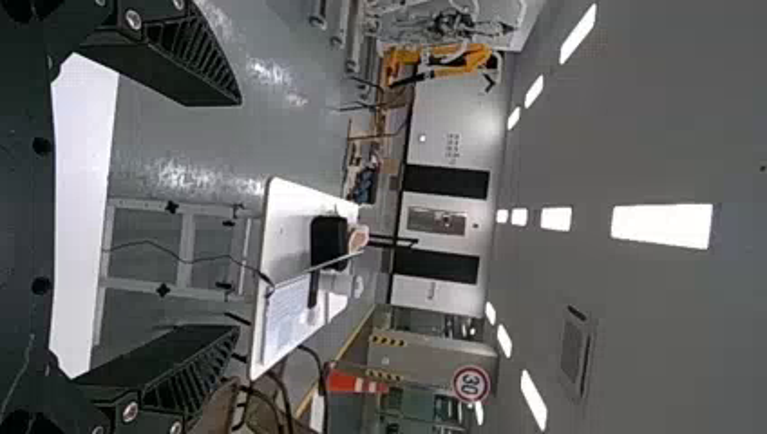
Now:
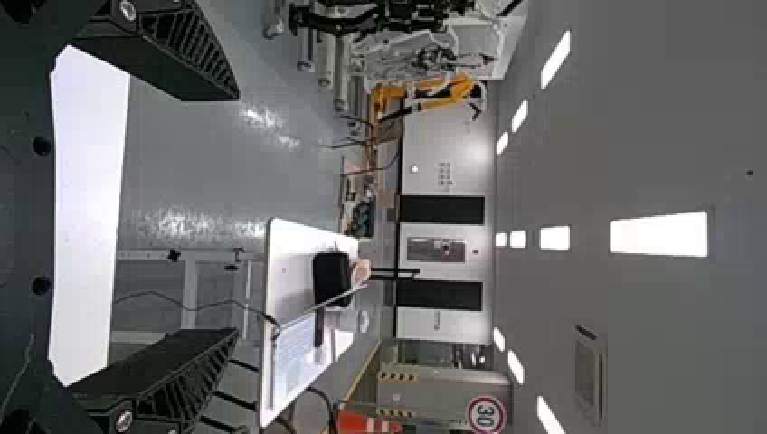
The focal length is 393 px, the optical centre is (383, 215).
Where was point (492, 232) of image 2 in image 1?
[494, 208]
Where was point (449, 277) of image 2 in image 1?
[447, 249]
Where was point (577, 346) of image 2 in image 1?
[567, 325]
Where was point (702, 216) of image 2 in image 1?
[708, 208]
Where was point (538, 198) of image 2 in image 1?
[543, 177]
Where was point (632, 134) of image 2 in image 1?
[647, 119]
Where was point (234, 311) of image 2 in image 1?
[230, 267]
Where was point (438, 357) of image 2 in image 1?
[430, 325]
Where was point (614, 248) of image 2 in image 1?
[614, 234]
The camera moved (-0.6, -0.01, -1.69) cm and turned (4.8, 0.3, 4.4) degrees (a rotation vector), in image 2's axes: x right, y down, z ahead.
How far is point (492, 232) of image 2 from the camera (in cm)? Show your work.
Match in image 1: (494, 208)
Lens distortion: small
Corrected for the turn = (494, 208) rotated by (-4.8, -0.3, -4.4) degrees = (492, 232)
Shift in x = 492 - 492 = 0 px, too small to triangulate
Depth ~ 962.7 cm
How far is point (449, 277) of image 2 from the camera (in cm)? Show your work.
Match in image 1: (447, 249)
Lens distortion: small
Corrected for the turn = (447, 249) rotated by (-4.8, -0.3, -4.4) degrees = (449, 277)
Shift in x = 449 - 449 = 0 px, too small to triangulate
Depth ~ 972.6 cm
